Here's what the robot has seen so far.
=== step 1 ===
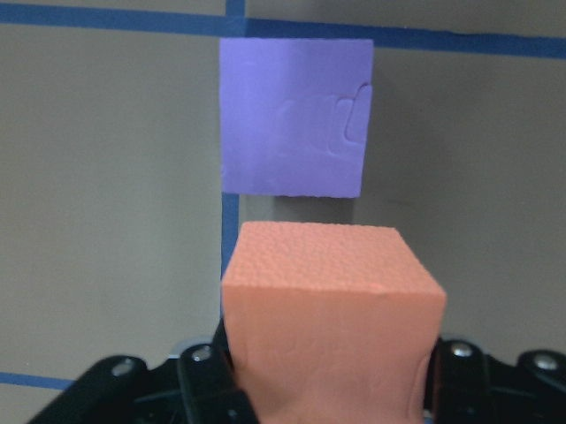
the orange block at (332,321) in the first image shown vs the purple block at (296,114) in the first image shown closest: the orange block
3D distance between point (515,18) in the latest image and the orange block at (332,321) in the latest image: 18.8 centimeters
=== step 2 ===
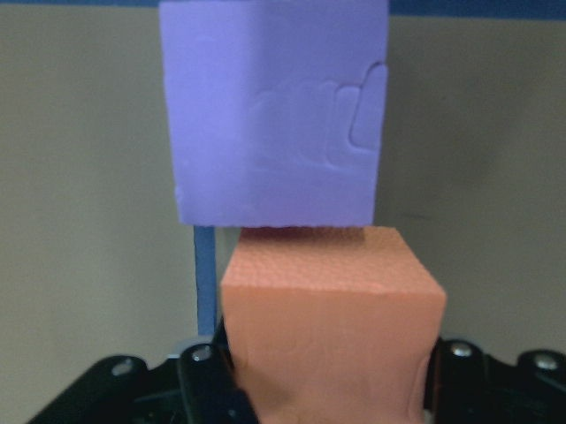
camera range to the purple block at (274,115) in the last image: 11.2 centimeters
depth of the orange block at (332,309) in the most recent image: 10.4 centimeters
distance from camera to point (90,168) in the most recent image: 18.7 centimeters
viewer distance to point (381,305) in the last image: 10.4 centimeters
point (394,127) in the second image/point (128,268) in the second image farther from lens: point (128,268) in the second image
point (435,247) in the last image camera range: 19.3 centimeters
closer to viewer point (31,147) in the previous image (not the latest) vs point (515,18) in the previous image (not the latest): point (515,18) in the previous image (not the latest)
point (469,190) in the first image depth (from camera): 23.3 centimeters
